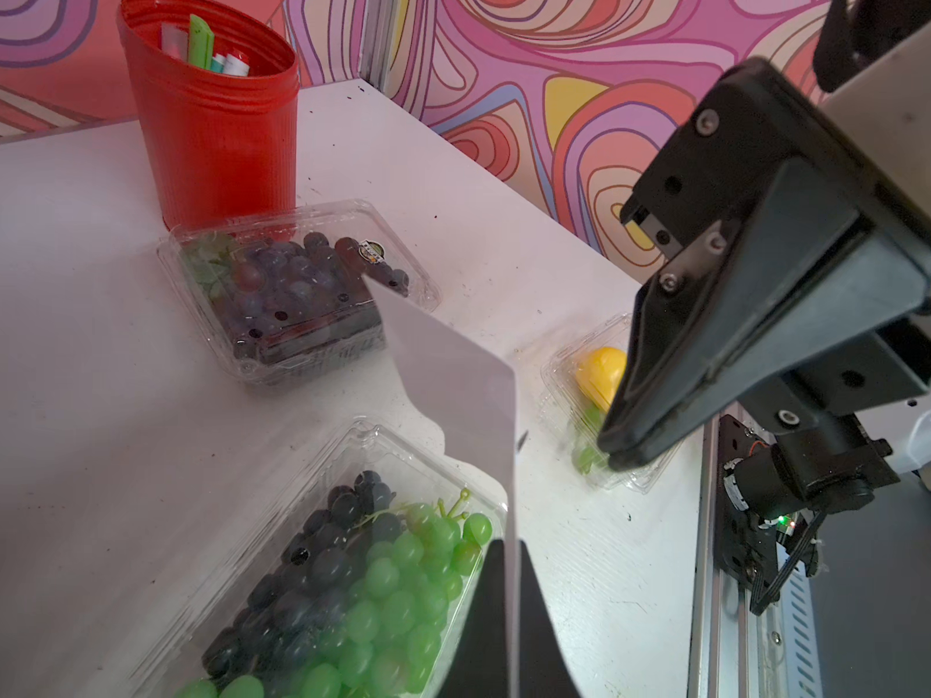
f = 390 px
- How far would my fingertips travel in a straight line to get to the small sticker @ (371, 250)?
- 29.4 cm
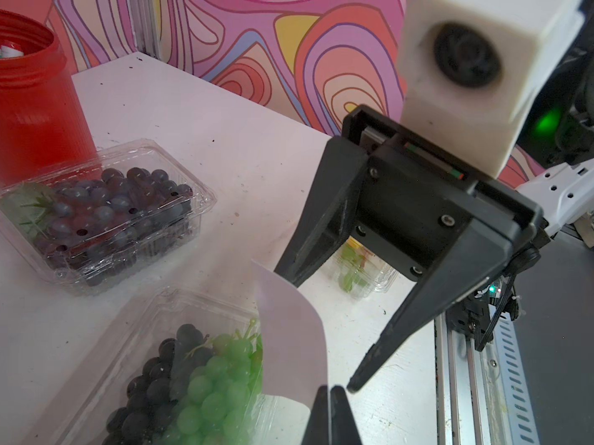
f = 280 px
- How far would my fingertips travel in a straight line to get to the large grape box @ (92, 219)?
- 29.4 cm
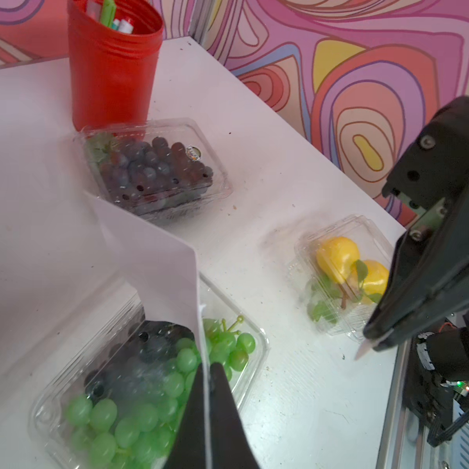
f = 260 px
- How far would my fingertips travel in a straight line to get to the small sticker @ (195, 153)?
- 29.0 cm
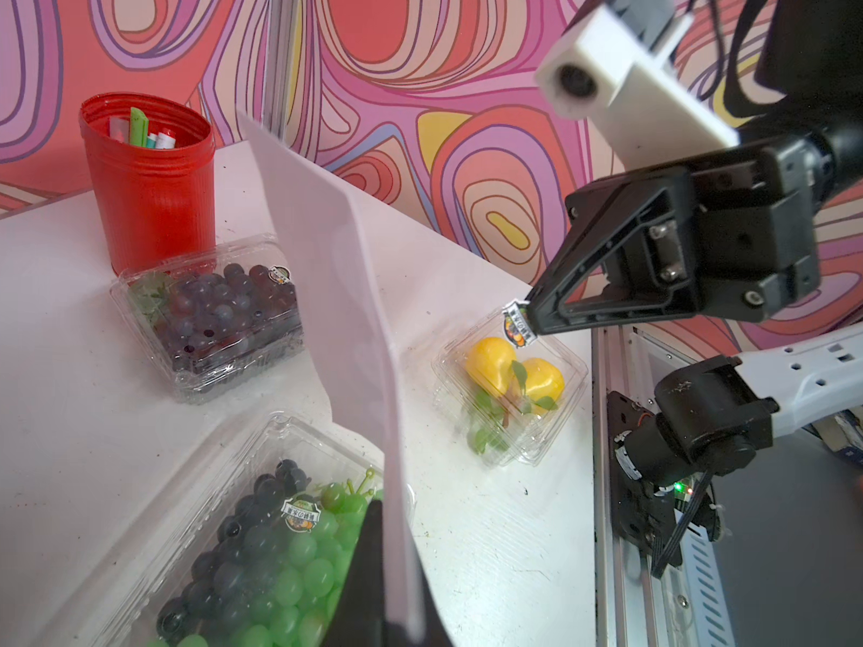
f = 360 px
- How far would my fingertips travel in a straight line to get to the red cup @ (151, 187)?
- 34.7 cm
